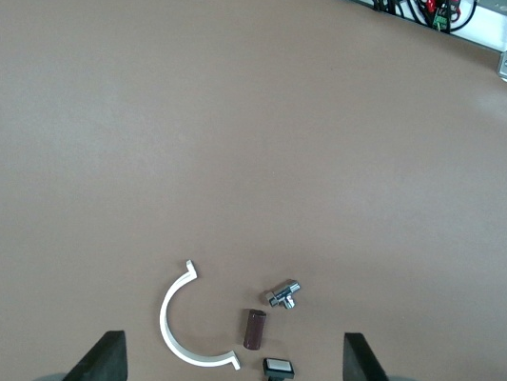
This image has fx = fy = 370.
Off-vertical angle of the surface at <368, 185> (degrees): 90
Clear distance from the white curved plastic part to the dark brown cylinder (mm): 21
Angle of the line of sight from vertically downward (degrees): 7
